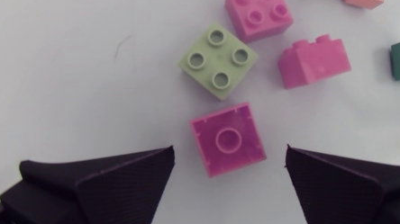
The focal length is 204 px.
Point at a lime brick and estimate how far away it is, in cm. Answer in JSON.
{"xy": [217, 60], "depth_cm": 10.4}
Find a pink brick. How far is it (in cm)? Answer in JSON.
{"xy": [227, 138], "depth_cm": 10.4}
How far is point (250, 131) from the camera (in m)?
0.104
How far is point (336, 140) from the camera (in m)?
0.129
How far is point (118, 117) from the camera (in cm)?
11.8
